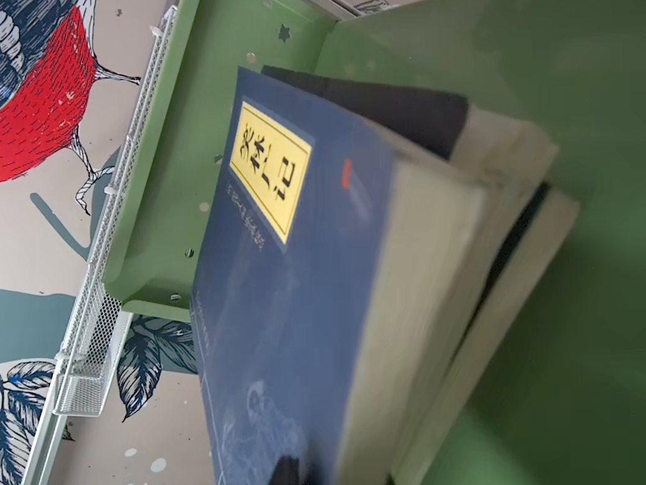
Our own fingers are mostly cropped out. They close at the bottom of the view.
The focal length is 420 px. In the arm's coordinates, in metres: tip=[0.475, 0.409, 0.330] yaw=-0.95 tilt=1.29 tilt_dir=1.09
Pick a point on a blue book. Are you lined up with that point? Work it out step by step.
Blue book: pixel (309, 322)
Going straight down, the gripper lands at: (446, 484)
Gap right in the image: about 0.007 m (measured in the arm's xy plane; from this camera angle, the point appears left of the landing spot)
Gap up in the image: about 0.031 m
Image right, in the arm's axes = (cos(yaw), sin(yaw)) = (cos(-0.95), sin(-0.95)) = (0.582, -0.813)
Image up, in the arm's axes = (-sin(yaw), cos(yaw)) = (0.813, 0.582)
Move = gap right * image right + gap up * image up = 0.007 * (0.582, -0.813) + 0.031 * (0.813, 0.582) = (0.029, 0.012) m
Goal = tip + move = (0.475, 0.409) + (0.029, 0.012) = (0.504, 0.421) m
Distance to move = sqrt(0.029^2 + 0.012^2) = 0.031 m
Lined up (within 0.02 m)? 0.031 >= 0.02, so no
